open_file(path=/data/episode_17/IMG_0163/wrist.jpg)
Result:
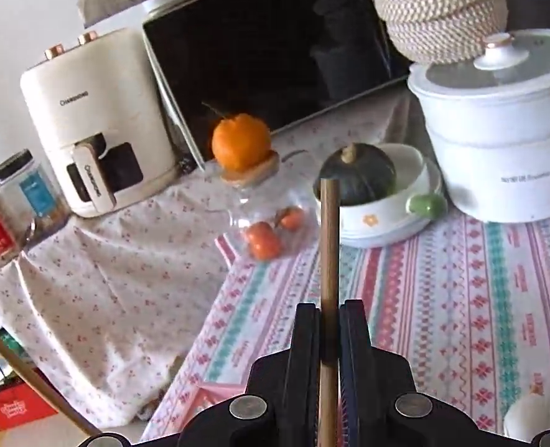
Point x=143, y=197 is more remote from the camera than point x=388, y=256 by 9.2 in.
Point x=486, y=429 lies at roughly 12.7 in from the camera.
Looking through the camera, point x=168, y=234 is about 32.1 in away.
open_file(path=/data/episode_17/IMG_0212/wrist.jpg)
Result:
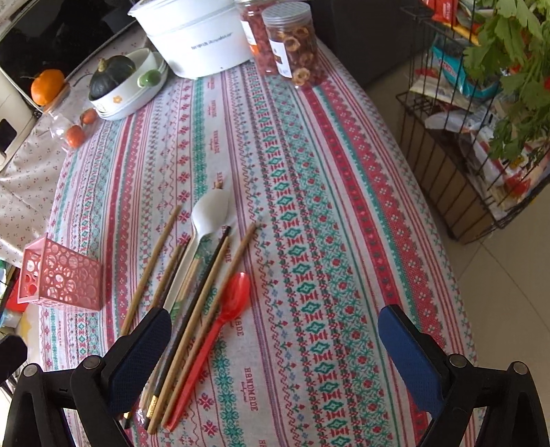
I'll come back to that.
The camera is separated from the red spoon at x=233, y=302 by 8.7 in.
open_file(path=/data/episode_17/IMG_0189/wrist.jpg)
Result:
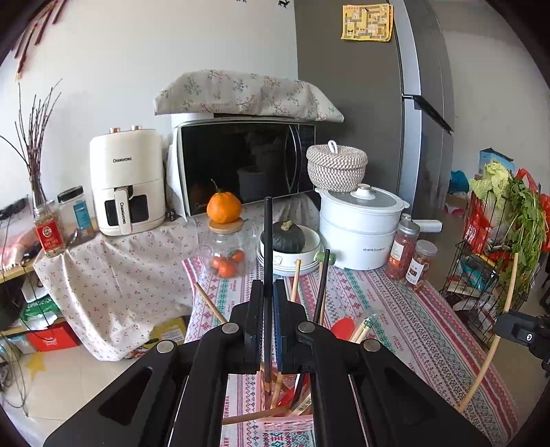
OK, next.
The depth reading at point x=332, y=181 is 20.4 in.
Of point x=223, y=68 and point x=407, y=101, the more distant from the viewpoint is point x=223, y=68.
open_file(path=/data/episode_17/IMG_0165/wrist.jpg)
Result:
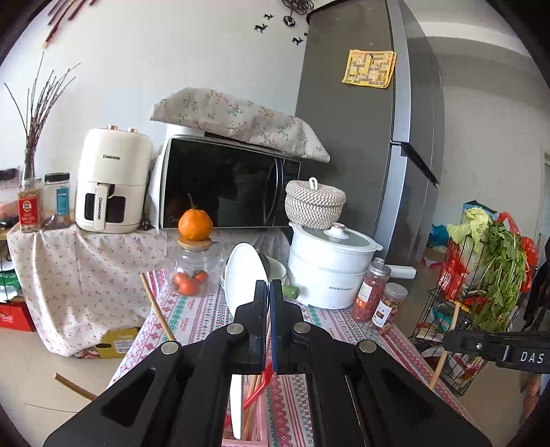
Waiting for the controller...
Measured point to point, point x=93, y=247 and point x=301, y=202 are 23.1 in apart.
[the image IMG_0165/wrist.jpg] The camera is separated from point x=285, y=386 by 10.7 in.
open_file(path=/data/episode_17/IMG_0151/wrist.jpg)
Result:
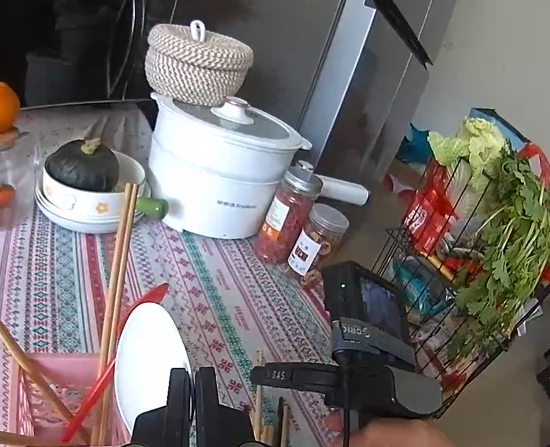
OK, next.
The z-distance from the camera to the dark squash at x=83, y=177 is 17.4 in.
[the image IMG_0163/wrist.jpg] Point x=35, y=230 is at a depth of 31.4 in.
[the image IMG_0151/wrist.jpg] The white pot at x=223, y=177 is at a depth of 20.3 in.
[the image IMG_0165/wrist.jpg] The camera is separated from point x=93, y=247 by 17.2 in.
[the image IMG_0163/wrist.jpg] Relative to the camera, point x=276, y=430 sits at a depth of 3.1 in.
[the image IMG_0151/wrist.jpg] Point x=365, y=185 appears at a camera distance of 53.2 in.
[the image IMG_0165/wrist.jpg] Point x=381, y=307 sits 16.3 in from the camera.
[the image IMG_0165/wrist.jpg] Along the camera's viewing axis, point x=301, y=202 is 21.1 in out.
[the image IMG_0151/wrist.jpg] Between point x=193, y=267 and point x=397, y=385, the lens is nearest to point x=397, y=385.
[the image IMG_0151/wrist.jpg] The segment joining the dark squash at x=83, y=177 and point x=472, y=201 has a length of 22.6 in.
